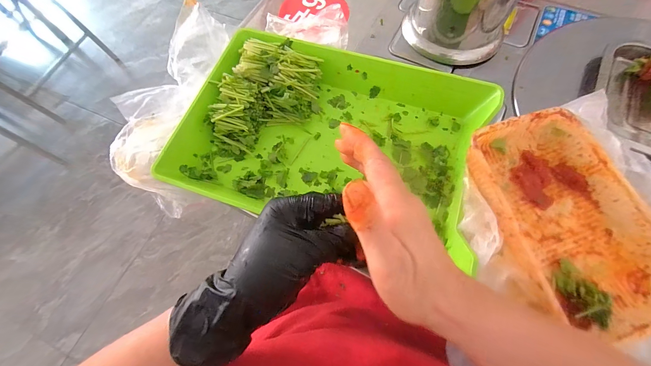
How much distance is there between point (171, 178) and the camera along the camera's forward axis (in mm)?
321

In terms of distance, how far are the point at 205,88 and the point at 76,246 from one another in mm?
1045

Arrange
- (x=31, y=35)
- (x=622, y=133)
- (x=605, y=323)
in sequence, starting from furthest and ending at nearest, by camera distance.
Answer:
(x=31, y=35), (x=622, y=133), (x=605, y=323)

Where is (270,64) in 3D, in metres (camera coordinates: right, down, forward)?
(-0.068, -0.146, 0.343)

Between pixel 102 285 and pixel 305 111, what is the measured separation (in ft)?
3.314

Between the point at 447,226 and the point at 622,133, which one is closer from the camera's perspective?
the point at 447,226

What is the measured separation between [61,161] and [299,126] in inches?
47.75

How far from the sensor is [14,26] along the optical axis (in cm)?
119.9

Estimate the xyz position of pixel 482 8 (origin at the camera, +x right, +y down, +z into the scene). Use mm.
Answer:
(200, -223, 356)

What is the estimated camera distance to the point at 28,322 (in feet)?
2.902

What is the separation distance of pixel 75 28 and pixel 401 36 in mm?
1460

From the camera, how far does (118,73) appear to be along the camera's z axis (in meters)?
1.293

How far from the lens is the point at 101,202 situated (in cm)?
106.6

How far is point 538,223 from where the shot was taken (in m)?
0.303

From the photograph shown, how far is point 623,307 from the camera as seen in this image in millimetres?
272

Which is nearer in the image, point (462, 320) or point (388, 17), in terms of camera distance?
point (462, 320)

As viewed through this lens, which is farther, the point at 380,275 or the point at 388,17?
the point at 388,17

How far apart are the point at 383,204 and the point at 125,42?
159.0 cm

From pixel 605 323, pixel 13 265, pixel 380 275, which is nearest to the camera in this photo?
pixel 380 275

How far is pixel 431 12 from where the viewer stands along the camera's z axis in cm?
38.0

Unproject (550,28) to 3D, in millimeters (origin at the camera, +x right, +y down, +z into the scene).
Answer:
(330, -227, 409)

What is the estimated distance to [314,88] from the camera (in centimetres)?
35.6

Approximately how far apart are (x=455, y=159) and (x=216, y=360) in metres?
0.316
